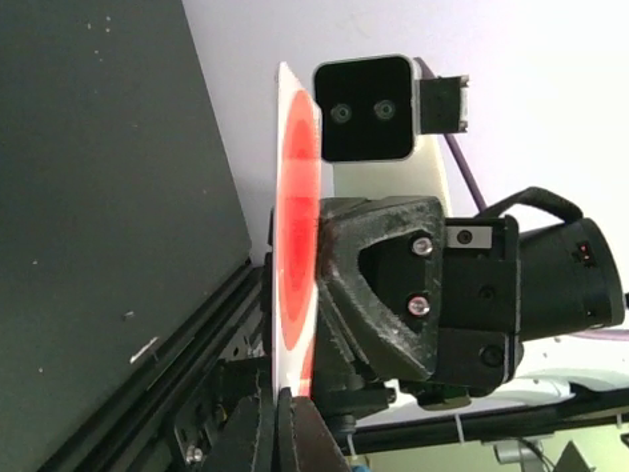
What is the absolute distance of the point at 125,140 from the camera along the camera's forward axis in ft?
1.379

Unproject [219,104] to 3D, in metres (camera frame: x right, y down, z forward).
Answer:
(-0.134, -0.184, 0.729)

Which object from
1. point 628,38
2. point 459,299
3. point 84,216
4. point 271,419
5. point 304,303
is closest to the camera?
point 271,419

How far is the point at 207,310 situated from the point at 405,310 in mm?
363

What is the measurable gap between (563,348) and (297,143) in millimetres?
357

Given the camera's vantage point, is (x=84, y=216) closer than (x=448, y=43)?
Yes

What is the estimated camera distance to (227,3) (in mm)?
702

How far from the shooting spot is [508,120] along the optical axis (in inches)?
27.29

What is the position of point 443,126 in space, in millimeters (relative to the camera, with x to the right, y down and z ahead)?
(52, -45, 220)

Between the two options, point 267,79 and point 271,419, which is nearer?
point 271,419

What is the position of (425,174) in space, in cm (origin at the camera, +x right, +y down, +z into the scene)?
(4.7, -2.6, 22.8)

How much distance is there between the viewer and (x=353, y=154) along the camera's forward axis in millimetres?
221

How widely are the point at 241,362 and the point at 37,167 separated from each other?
25.9 cm

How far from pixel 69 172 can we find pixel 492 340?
0.281 meters

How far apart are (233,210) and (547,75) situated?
1.394 ft

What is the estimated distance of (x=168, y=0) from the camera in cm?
58.6

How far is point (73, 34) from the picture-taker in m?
0.378

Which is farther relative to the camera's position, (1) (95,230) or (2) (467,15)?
(2) (467,15)

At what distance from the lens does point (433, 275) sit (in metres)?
0.188

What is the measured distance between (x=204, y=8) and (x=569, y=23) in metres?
0.464

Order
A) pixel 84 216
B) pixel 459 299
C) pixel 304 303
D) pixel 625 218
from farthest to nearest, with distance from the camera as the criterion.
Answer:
pixel 625 218
pixel 84 216
pixel 459 299
pixel 304 303

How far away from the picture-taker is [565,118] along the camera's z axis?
0.684 metres

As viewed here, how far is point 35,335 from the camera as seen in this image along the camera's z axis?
273 mm
